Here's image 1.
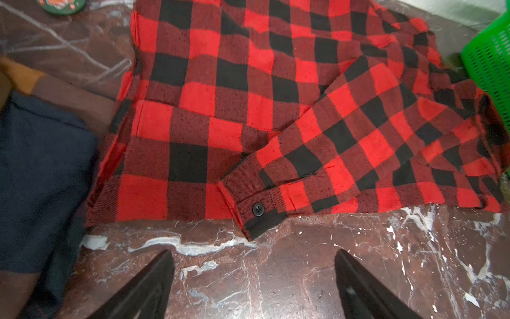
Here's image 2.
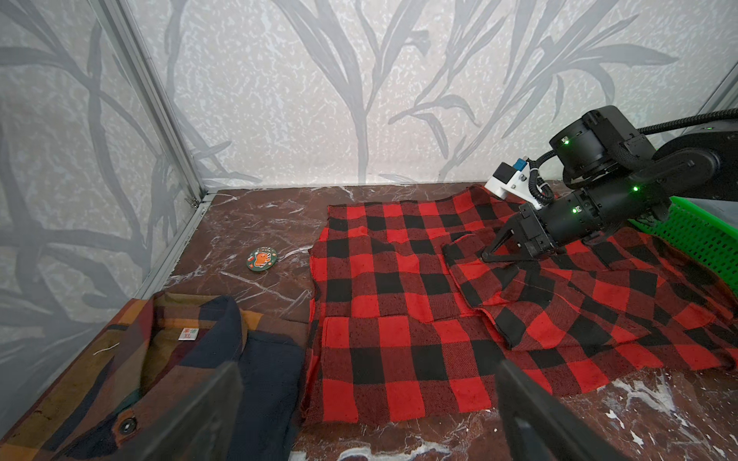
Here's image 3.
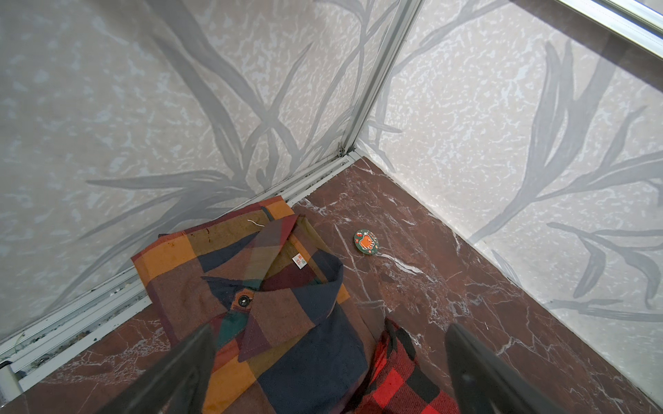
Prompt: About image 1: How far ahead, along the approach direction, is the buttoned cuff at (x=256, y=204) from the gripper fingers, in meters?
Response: 0.087 m

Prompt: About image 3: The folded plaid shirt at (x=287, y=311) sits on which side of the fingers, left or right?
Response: left

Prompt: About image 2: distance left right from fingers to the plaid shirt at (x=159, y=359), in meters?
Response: left: 0.234 m

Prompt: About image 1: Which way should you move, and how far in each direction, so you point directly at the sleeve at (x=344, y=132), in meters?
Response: right: 0.136 m, then up: 0.003 m

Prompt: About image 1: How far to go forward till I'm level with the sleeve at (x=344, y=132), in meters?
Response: 0.186 m

